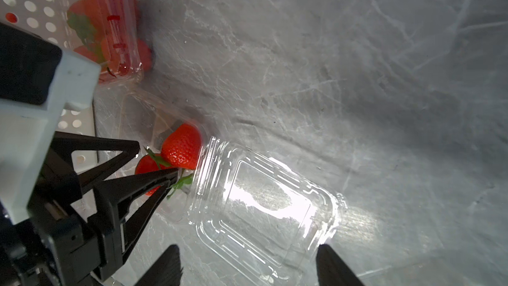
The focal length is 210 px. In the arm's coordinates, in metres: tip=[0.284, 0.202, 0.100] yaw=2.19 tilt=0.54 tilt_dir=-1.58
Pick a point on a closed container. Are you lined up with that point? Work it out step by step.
Closed container: pixel (108, 26)
Where the gripper would land: (297, 187)
Error right in the picture ≈ -0.166 m
Error up in the picture ≈ 0.128 m
Picture right, in the arm's axes = (cos(yaw), sin(yaw)) = (cos(2.19), sin(2.19)) = (-0.580, 0.814)
Picture up, in the arm's axes = (-sin(yaw), cos(yaw)) = (-0.814, -0.580)
Move = error right * picture right + error up * picture up = -0.166 * (-0.580, 0.814) + 0.128 * (-0.814, -0.580) = (-0.008, -0.209) m
Goal = tip + move = (0.284, 0.202) + (-0.008, -0.209) = (0.276, -0.007) m
Distance to move = sqrt((-0.008)^2 + (-0.209)^2) = 0.209 m
Lined up (within 0.02 m)? 0.209 >= 0.02, so no
